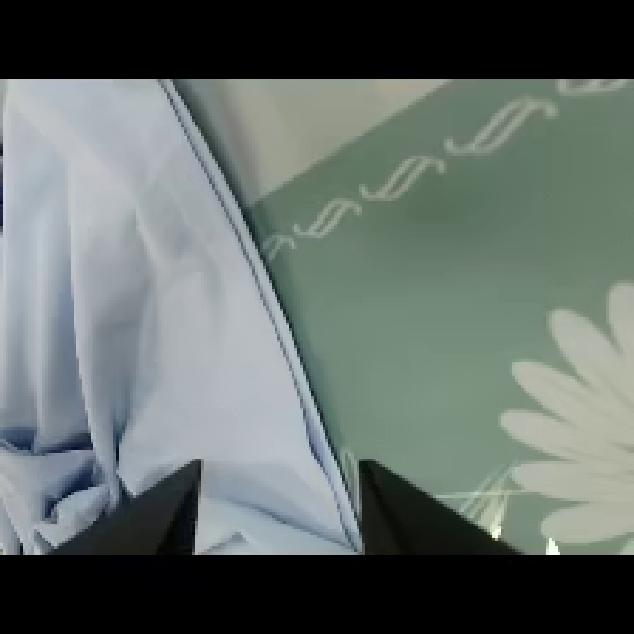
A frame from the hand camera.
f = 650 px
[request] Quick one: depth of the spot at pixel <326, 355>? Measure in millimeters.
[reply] 277 mm
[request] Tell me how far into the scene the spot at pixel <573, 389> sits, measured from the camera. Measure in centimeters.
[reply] 21.2 cm
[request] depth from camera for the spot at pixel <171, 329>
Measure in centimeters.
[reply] 34.1 cm
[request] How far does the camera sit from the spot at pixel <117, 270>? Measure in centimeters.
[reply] 35.0 cm
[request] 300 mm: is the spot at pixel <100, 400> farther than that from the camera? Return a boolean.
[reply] true
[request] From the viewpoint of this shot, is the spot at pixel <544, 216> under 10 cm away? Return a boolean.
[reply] false
